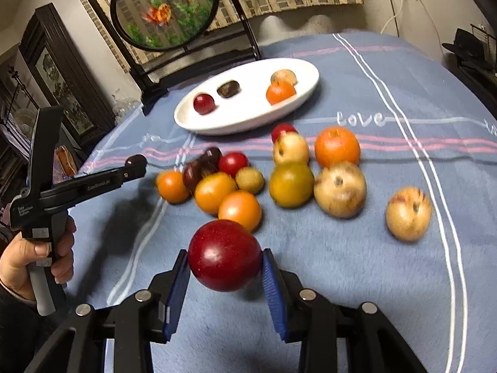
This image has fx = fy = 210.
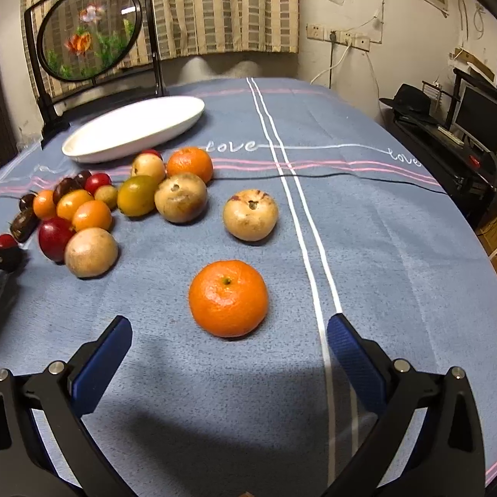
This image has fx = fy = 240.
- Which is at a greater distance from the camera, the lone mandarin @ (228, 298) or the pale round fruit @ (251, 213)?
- the pale round fruit
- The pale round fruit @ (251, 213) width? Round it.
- 4 centimeters
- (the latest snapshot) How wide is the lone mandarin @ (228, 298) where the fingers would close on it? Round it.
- 4 centimeters
